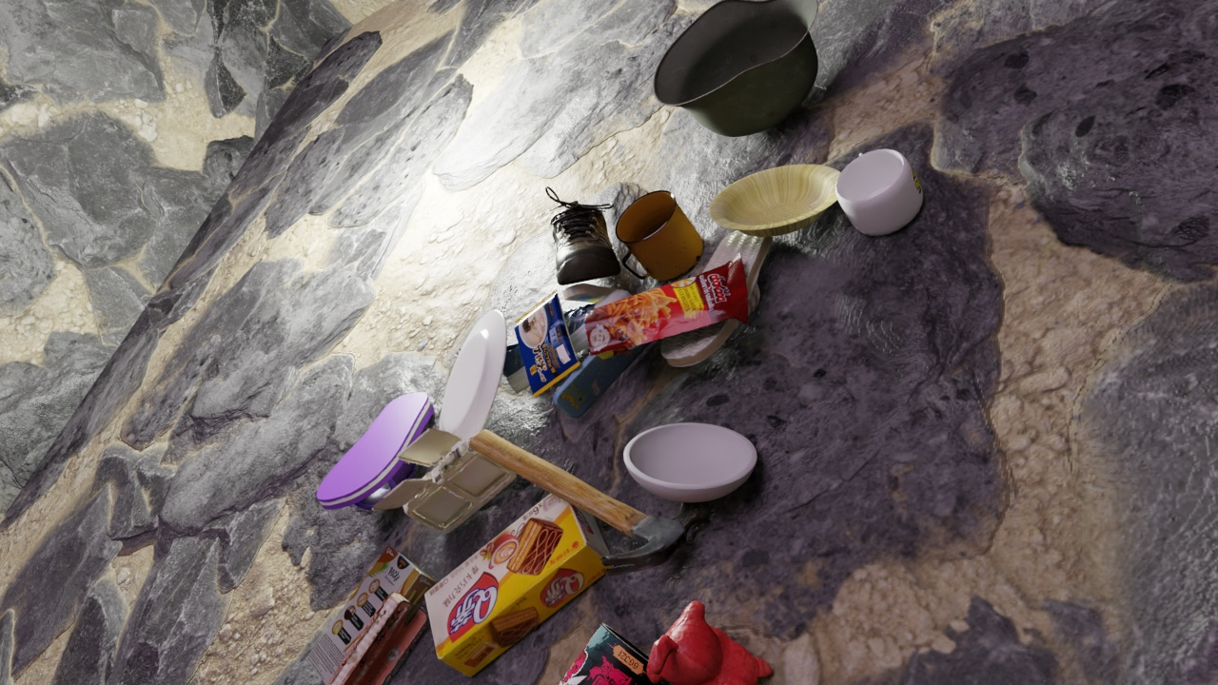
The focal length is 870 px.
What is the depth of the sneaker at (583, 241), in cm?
130.0
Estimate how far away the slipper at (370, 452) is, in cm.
137.1
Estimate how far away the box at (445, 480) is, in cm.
117.1
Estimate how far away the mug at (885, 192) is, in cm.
109.5
